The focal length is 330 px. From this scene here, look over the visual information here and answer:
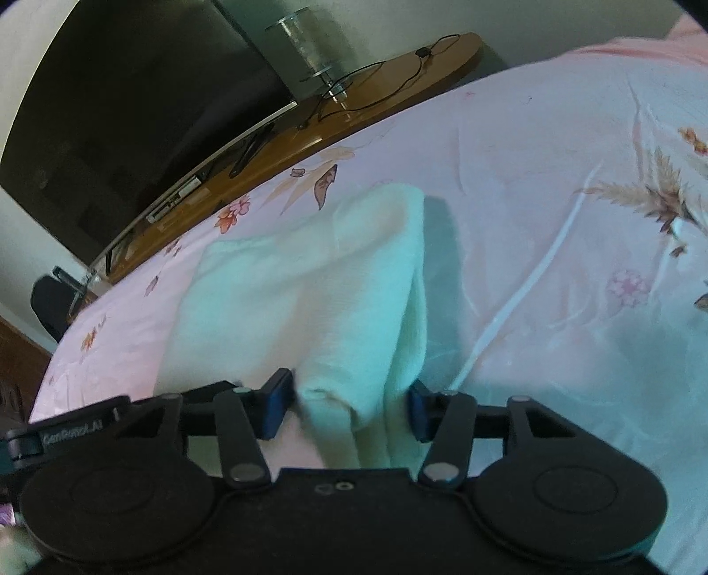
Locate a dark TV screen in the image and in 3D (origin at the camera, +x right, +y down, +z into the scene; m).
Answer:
[133,111], at (-0.590, -0.532, 0.667)

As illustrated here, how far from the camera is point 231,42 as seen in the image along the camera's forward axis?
21.94 inches

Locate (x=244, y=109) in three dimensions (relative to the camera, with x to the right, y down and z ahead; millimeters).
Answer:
(-253, -489, 714)

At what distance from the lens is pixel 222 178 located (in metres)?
0.829

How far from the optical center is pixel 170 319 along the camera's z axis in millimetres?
337

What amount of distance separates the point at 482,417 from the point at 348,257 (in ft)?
0.341

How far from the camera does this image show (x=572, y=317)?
5.16 inches

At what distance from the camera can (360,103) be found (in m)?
0.648

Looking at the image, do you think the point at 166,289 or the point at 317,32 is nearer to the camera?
the point at 166,289

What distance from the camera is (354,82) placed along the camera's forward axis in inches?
30.78

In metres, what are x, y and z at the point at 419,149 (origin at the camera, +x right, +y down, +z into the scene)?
(0.069, -0.139, 0.273)

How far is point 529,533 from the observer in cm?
3.6

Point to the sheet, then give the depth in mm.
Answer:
[553, 221], 163 mm

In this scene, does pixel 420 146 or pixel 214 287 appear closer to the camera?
pixel 214 287

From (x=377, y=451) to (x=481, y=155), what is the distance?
8.92 inches

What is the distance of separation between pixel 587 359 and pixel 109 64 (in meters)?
1.072

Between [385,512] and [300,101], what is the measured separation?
2.883 feet

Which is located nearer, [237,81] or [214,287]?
[214,287]

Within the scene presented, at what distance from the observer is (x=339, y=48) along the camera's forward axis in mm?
767
